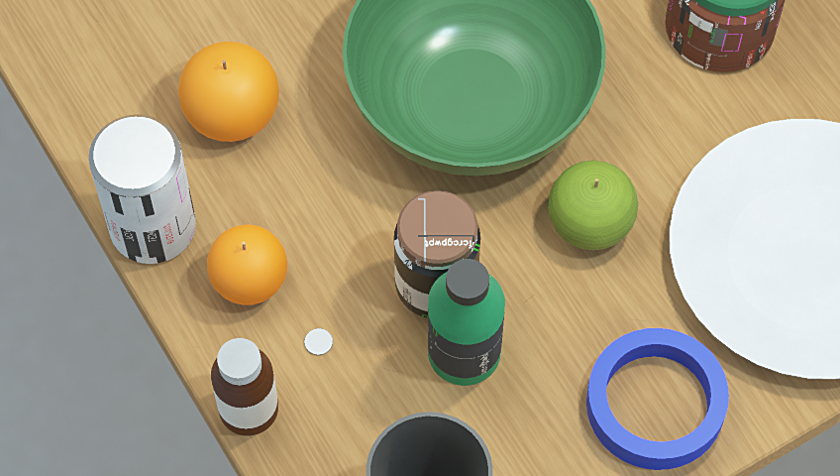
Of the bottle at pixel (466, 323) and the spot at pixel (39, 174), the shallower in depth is the bottle at pixel (466, 323).
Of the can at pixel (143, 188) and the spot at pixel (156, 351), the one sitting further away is the spot at pixel (156, 351).
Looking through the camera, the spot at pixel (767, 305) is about 5.4 ft away.
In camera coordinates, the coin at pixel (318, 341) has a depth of 5.3 ft.
